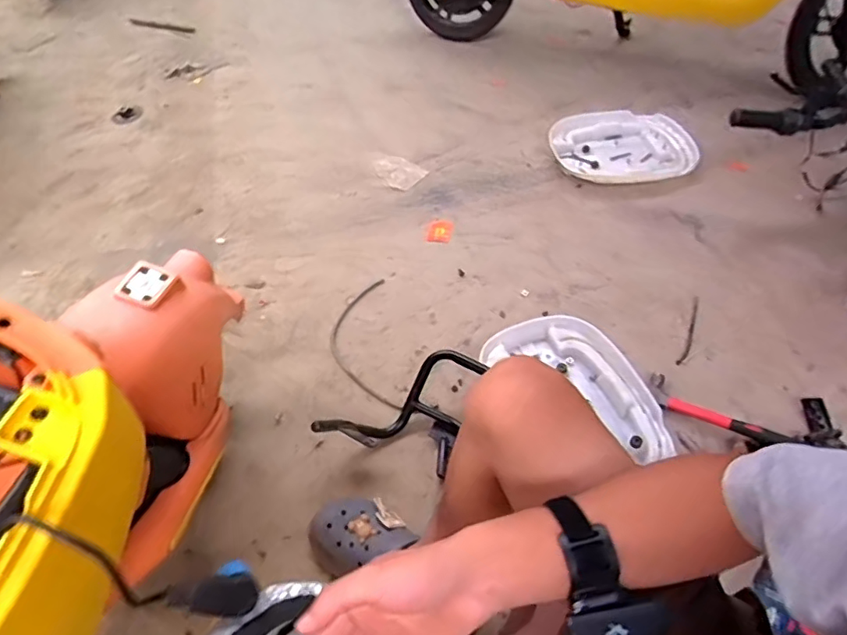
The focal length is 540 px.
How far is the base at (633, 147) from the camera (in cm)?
139.6
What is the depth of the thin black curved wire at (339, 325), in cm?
106.0
